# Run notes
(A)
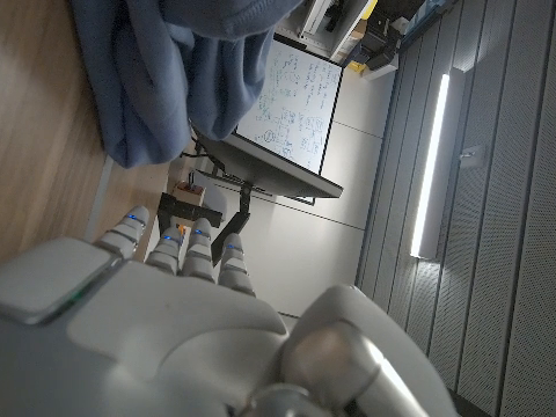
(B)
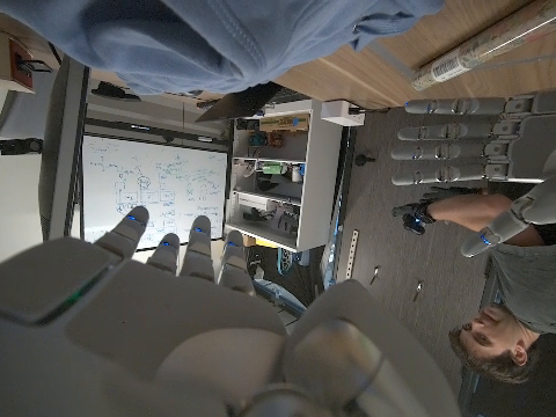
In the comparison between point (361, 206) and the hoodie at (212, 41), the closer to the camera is the hoodie at (212, 41).
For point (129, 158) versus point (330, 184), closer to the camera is point (129, 158).
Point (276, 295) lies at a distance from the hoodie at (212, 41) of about 2.58 m.
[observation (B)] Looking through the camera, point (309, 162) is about 1.79 m away.
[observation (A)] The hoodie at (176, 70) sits 0.19 m from the camera.
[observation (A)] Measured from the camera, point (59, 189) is 0.17 m away.
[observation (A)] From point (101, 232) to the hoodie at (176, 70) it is 0.18 m.
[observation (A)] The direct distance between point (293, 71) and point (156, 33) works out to 2.15 m.
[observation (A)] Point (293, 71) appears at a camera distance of 2.10 m.
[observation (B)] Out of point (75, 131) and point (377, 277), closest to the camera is point (75, 131).
